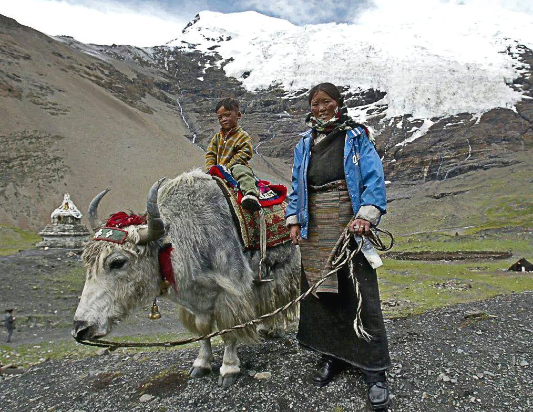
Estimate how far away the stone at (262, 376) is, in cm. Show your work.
Edges: (253, 376), (271, 375)
Physical size ≈ 17.4 cm
Apparent size = √((271 - 253)² + (376 - 375)²) = 18 px
Focal length ≈ 360 px
Distance = focal length × physical size / apparent size = 360 × 17.4 / 18 = 348.0 cm
